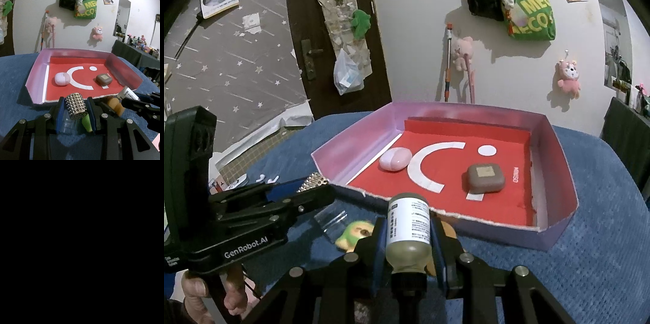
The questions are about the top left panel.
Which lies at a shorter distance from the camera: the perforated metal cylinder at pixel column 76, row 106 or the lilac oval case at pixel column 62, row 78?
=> The perforated metal cylinder
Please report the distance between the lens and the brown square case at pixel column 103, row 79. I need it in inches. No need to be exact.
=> 11 in
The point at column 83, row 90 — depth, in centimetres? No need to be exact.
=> 24 cm
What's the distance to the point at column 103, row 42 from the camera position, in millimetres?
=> 1386 mm
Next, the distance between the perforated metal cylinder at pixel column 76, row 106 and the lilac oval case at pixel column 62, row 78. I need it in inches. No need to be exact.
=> 6 in
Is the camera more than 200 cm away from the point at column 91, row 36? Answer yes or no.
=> No
